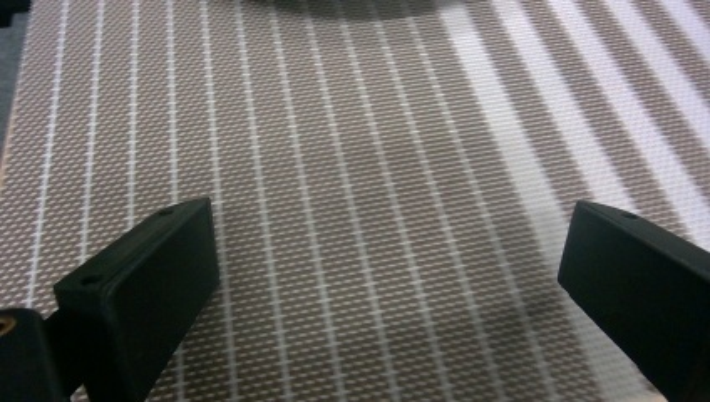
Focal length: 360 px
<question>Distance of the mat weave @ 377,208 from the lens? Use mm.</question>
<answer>It's about 107mm away.</answer>
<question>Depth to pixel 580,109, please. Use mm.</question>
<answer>I'd say 123mm.</answer>
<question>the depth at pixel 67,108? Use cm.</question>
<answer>That's 11.9cm.</answer>
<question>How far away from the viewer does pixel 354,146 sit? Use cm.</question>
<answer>Estimated at 11.5cm.</answer>
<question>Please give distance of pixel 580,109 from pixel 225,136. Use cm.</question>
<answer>Close to 11.9cm.</answer>
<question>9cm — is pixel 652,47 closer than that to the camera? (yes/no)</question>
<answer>No</answer>
